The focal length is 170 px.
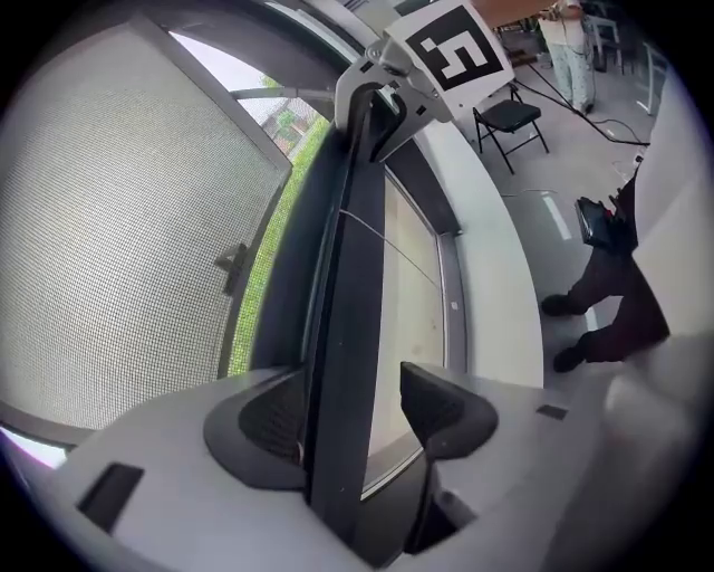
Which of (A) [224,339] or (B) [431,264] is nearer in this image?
(A) [224,339]

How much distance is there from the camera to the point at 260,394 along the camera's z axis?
47 mm

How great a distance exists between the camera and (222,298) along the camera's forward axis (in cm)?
31.9

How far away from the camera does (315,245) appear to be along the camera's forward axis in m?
0.109

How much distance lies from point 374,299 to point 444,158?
4.374 ft

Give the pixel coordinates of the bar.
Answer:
(346, 336)

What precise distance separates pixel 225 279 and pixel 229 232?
0.377 ft

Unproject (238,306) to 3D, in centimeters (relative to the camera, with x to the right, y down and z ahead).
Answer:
(-25.6, 4.9, 32.3)

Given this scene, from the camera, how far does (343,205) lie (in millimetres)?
125

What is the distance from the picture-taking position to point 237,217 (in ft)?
1.178

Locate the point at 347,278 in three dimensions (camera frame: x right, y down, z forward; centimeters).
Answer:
(-0.6, -0.4, 11.8)

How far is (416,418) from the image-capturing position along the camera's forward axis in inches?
2.74

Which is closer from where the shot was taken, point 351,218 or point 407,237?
point 351,218

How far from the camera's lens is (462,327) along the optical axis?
1.990 feet

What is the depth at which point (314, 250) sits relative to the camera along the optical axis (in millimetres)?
108

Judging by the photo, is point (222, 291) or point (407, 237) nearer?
point (222, 291)

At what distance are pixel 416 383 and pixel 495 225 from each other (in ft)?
3.013

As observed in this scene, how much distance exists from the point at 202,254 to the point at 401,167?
618 mm
